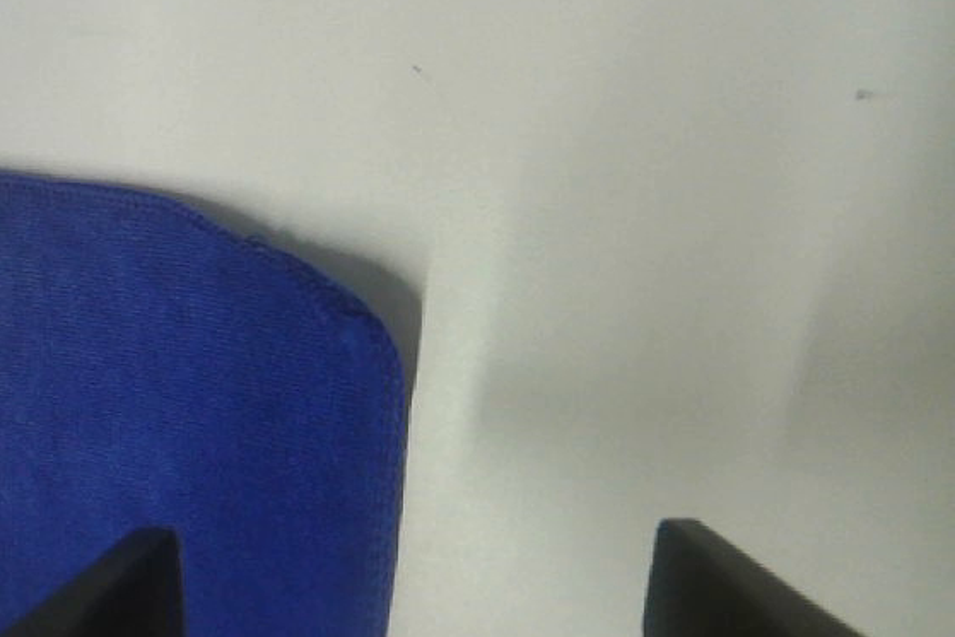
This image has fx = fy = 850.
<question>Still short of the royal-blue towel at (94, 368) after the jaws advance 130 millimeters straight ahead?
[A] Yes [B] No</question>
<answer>B</answer>
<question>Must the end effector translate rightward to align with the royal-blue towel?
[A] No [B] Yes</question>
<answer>A</answer>
